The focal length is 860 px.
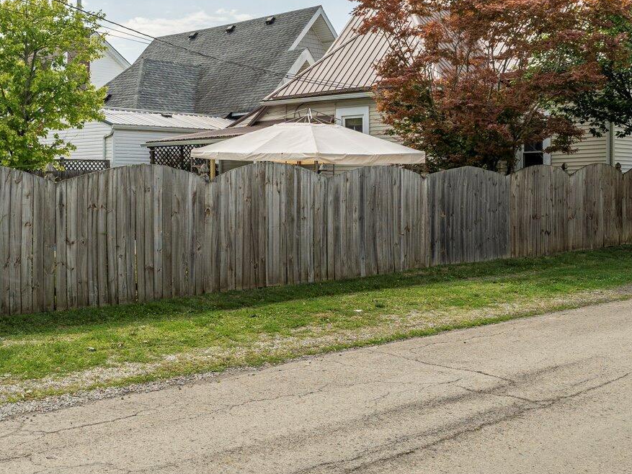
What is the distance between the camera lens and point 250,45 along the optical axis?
1419 inches

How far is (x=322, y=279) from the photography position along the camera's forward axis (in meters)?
13.8

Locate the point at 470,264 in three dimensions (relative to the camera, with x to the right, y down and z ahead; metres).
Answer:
(2.78, 0.47, 16.36)

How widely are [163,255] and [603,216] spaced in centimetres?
1206

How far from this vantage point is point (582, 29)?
17779mm

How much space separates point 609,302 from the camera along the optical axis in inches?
495

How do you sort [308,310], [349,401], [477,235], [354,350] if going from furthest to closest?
[477,235] → [308,310] → [354,350] → [349,401]

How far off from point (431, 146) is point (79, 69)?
29.9ft

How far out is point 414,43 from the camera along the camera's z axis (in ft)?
70.2

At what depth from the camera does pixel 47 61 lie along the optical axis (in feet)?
68.6

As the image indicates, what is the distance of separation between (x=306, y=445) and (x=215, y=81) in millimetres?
31676

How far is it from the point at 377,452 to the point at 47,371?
3.25 meters

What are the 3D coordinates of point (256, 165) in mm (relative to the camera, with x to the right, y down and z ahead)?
(-884, -1060, 12568)

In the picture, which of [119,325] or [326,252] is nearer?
[119,325]

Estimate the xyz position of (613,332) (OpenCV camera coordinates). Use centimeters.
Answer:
(320, 102, 1003)

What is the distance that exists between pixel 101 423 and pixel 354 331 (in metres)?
4.36

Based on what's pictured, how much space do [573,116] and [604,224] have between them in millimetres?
2499

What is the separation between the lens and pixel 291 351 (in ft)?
28.6

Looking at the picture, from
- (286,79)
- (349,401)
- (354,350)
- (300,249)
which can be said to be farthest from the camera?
(286,79)

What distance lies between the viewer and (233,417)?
20.5ft

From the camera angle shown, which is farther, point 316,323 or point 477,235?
point 477,235

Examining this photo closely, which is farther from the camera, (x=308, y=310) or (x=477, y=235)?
(x=477, y=235)

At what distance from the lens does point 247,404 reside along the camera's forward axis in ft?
21.8
